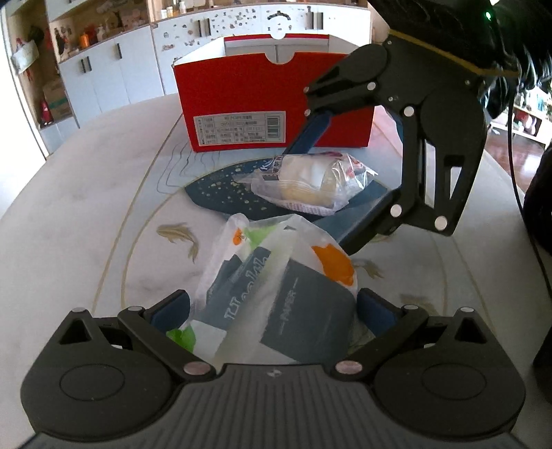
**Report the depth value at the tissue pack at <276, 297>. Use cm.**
around 10.3 centimeters

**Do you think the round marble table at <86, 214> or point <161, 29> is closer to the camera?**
the round marble table at <86, 214>

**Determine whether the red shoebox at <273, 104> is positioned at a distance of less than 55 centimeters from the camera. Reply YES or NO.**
YES

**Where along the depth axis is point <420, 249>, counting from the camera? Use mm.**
around 171 millimeters

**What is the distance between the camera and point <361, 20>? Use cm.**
around 136.7 centimeters

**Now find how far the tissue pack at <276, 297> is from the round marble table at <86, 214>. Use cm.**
around 21.9 centimeters

